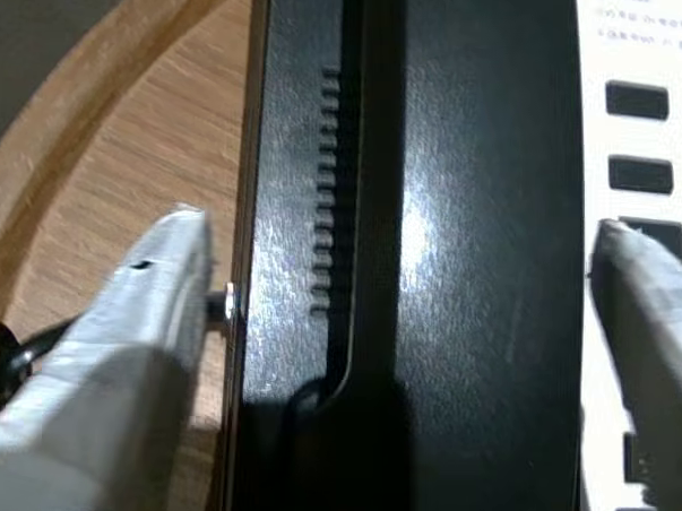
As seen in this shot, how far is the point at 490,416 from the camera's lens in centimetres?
11.5

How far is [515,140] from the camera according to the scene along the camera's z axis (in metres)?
0.127

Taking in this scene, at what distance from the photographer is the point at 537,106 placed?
130mm

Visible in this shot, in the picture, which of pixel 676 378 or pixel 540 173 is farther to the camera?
pixel 540 173

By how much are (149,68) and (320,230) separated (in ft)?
0.281

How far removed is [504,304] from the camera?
0.120 meters

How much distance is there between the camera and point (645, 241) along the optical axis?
96mm

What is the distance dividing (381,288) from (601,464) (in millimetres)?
69

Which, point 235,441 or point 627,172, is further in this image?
point 627,172

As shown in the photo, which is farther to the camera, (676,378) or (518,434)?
(518,434)

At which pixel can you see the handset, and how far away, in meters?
[466, 230], 0.121 meters

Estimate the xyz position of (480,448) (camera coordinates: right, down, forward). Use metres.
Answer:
(0.022, 0.030, 0.114)

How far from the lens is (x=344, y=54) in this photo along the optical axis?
0.159 m

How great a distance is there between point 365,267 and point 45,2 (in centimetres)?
31.5

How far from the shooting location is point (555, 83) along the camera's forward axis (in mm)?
132

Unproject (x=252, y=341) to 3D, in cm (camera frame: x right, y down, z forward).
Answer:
(-1.7, 1.7, 14.2)

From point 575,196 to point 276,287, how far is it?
58 mm

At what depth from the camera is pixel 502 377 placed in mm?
117
